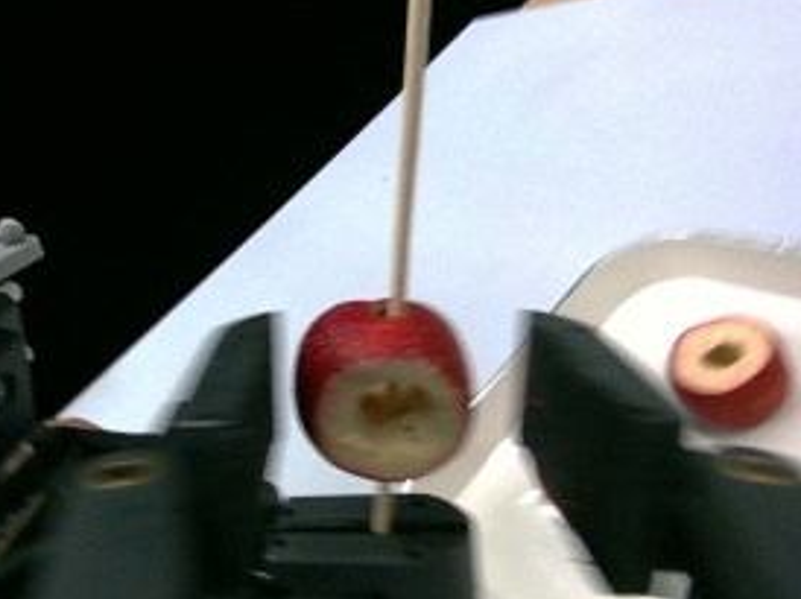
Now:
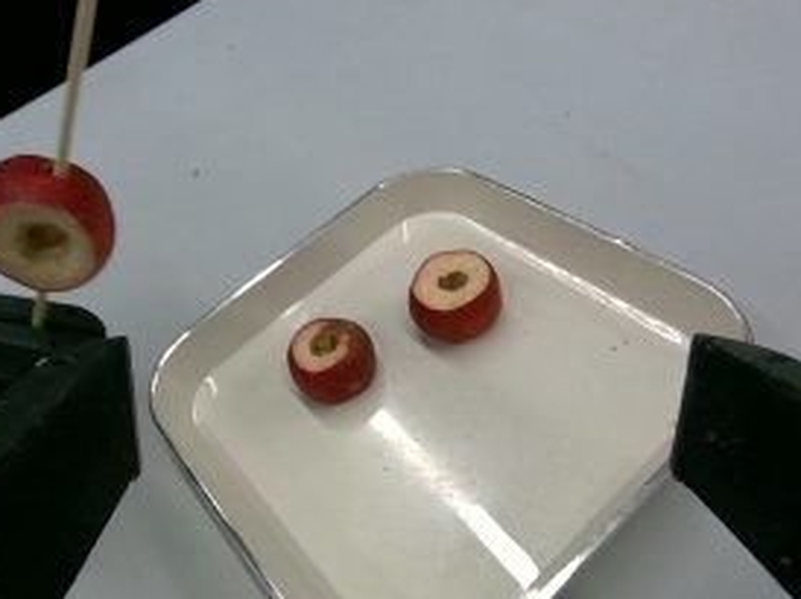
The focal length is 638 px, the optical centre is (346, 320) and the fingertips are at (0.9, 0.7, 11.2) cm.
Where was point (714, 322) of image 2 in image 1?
out of view
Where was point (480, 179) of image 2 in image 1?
[716, 236]
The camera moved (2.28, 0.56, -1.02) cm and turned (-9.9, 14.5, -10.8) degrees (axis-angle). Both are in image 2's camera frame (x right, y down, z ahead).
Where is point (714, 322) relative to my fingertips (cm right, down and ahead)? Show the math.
In image 1: out of view, so can't triangulate
Estimated depth ≈ 18.3 cm
Right of the camera = (x - centre x) × depth / focal length = (714 - 346) × 18.3 / 638 = 10.6 cm
Down from the camera = (y - centre y) × depth / focal length = (322 - 320) × 18.3 / 638 = 0.1 cm
From the fingertips = (right, down, depth) - fingertips = (10.6, 0.1, 18.3) - (0.9, 0.7, 11.2) = (9.7, -0.6, 7.1) cm
Between the fingers? no
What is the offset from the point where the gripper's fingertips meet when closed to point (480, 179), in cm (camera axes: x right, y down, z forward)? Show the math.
In image 1: (716, 236)
Lens distortion: small
Corrected for the turn = (716, 236) rotated by (9.9, -14.5, 10.8) degrees = (550, 188)
Disparity in x = 550 - 480 = 70 px
Pixels from centre = 550 - 346 = 204 px
Depth = (focal length × move right - pixels from centre × move ahead) / disparity = (638 × 2.28 - 204 × (-1.02)) / 70 = (1454.64 - (-208.08)) / 70 = 1662.72 / 70 = 23.8 cm
Right of the camera = (x - centre x) × depth / focal length = (480 - 346) × 23.8 / 638 = 5.0 cm
Down from the camera = (y - centre y) × depth / focal length = (179 - 320) × 23.8 / 638 = -5.3 cm
From the fingertips = (right, down, depth) - fingertips = (5.0, -5.3, 23.8) - (0.9, 0.7, 11.2) = (4.1, -6.0, 12.6) cm
Between the fingers? no
